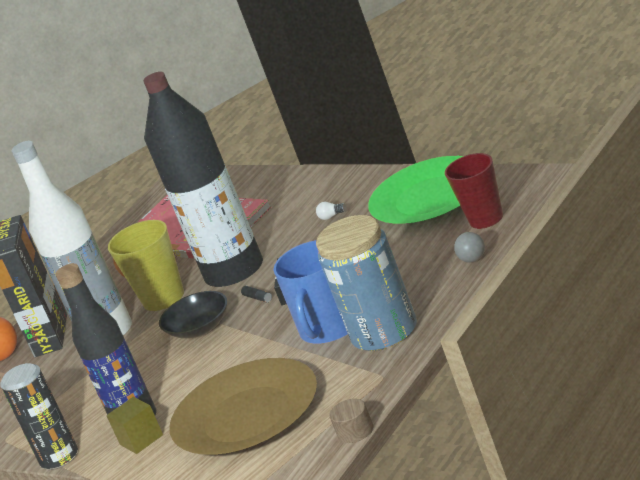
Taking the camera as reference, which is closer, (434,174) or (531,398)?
(531,398)

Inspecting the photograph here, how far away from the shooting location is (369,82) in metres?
4.900

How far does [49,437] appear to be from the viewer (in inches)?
105.22

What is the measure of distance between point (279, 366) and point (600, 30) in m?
2.877

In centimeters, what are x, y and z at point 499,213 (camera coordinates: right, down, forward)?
(23.9, -3.5, 285.9)

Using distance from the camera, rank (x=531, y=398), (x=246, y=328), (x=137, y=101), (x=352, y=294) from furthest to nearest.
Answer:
(x=137, y=101), (x=246, y=328), (x=352, y=294), (x=531, y=398)

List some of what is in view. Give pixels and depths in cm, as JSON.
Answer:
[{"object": "can", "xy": [39, 416], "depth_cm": 265.7}, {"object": "plate", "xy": [242, 406], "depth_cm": 267.2}]

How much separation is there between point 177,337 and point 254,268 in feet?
0.570

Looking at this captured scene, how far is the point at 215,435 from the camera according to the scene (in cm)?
263.6

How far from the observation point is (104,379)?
2.678m

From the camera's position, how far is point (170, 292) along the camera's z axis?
2954 mm

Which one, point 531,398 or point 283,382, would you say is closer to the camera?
point 531,398

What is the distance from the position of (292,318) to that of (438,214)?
25.2 cm

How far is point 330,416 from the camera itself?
2534 mm

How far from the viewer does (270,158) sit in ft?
17.702

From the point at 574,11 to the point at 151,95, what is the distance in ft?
9.368

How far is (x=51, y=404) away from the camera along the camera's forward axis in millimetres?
2667

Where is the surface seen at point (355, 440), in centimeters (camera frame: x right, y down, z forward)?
(4.2, 23.7, 252.9)
